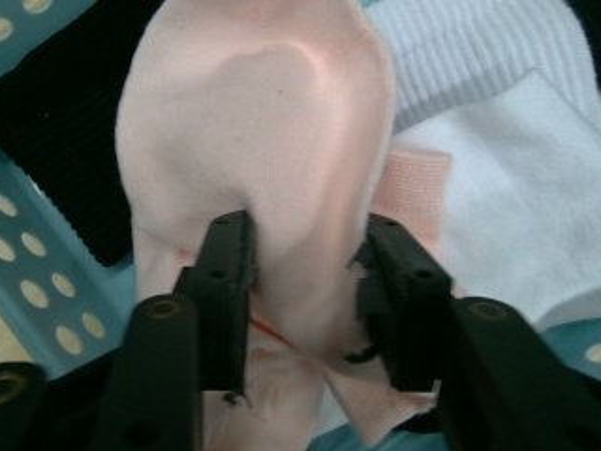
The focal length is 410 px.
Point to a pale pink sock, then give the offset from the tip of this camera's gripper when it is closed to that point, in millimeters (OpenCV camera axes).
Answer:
(265,113), offset (-9, -34, -19)

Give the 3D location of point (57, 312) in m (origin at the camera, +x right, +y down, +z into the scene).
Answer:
(-0.065, 0.024, 0.104)

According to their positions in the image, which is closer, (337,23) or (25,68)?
(337,23)

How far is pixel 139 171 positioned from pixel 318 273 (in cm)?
5.2

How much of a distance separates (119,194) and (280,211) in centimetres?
6.8

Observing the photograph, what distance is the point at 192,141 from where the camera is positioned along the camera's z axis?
9.6 centimetres

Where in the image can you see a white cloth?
(528,217)

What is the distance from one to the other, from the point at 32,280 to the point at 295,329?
0.07 meters

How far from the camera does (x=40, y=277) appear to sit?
0.11 metres

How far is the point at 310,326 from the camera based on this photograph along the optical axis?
93 millimetres

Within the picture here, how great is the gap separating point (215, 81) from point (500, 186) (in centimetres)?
8.8

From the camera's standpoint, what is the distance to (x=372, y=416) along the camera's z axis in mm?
95

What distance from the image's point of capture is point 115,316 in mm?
131

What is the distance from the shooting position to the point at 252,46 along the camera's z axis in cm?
9.7

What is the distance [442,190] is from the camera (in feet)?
0.39

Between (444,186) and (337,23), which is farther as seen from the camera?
(444,186)

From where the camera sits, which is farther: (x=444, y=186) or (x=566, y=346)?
(x=566, y=346)

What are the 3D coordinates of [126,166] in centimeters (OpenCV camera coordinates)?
(-4.4, -1.5, 10.1)

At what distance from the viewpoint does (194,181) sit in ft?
0.32
